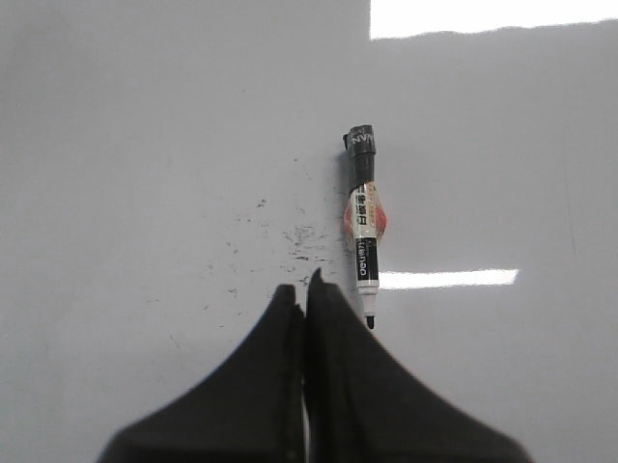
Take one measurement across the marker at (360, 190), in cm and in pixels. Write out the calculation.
Physical size ≈ 11.4 cm
Opposite edges: (351, 129), (376, 295)
Size in the image = √((376 - 351)² + (295 - 129)²) = 168 px
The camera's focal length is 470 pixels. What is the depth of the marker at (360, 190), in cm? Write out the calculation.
Depth = focal length × physical size / size in the image = 470 × 11.4 / 168 = 31.9 cm
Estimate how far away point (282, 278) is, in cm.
33.4
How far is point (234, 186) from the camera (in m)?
0.349
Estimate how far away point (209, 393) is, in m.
0.070
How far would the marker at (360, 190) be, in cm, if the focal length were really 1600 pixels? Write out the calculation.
Depth = focal length × physical size / size in the image = 1600 × 11.4 / 168 = 108.6 cm
